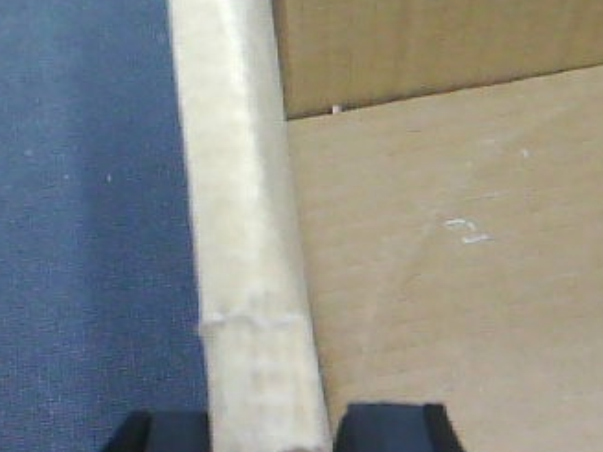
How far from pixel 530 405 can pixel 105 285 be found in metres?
0.214

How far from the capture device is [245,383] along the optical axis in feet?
0.316

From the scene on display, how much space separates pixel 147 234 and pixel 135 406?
84 mm

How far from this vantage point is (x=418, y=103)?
33.1 centimetres

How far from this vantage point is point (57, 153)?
0.463 m

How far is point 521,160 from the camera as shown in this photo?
12.58 inches

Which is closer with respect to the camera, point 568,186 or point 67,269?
point 568,186

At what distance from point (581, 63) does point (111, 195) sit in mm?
230

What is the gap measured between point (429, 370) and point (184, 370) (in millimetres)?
120

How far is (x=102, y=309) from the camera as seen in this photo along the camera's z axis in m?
0.416

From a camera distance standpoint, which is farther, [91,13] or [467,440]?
[91,13]

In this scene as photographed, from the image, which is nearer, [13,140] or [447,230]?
[447,230]

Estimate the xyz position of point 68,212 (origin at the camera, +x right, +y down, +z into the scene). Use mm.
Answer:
(-116, -7, 446)

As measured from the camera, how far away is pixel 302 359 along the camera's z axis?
0.099 m

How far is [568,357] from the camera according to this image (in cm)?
29.0

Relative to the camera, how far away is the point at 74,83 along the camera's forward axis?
1.586ft

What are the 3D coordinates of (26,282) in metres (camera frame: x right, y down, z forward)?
(-0.132, 0.027, 0.429)

